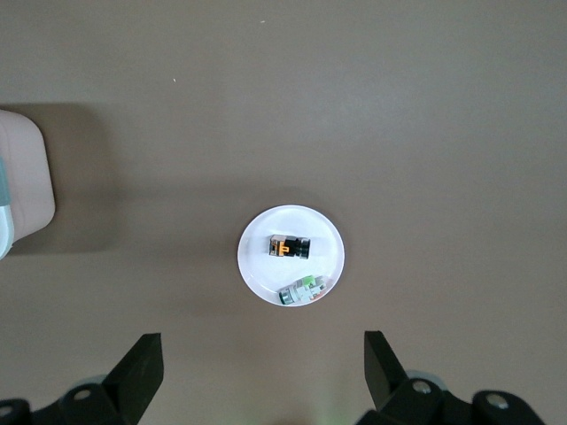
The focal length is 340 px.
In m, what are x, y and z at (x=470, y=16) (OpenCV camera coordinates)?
(0.287, -0.306, 0.526)

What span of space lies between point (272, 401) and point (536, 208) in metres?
0.605

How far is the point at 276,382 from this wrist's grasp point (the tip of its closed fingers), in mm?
571

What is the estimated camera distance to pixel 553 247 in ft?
1.973

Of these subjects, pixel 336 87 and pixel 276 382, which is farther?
pixel 276 382

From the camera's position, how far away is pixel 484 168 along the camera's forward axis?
575mm

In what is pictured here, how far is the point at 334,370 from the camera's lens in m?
0.660

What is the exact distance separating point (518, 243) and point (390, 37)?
417 millimetres

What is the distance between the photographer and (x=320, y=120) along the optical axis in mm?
563

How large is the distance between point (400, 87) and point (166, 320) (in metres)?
0.584

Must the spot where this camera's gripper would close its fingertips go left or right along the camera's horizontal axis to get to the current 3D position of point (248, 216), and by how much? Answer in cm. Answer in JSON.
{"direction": "left", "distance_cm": 5.4}

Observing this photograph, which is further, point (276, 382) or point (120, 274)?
point (276, 382)

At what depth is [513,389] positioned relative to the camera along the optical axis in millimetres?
663

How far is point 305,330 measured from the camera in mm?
643

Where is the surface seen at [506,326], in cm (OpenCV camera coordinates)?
(41.3, 21.0, 63.5)

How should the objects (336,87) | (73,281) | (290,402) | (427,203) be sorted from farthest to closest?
(290,402), (73,281), (427,203), (336,87)

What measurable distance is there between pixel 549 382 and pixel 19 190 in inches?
38.46

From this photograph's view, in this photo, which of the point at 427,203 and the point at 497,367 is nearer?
the point at 427,203

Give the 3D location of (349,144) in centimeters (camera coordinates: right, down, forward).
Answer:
(10.6, -11.5, 57.0)

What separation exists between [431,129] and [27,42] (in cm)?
66.6

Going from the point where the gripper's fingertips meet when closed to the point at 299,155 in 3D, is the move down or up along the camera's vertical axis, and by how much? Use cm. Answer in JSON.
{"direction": "up", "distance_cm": 15.8}

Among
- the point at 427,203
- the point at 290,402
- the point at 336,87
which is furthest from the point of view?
the point at 290,402

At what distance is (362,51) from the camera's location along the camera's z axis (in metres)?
0.540

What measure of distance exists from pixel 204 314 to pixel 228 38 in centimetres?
48.0

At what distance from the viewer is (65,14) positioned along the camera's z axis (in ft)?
1.751

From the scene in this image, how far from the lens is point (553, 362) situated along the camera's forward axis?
2.129ft

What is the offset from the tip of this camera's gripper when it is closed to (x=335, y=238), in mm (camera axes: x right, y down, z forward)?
(97, -17, 432)
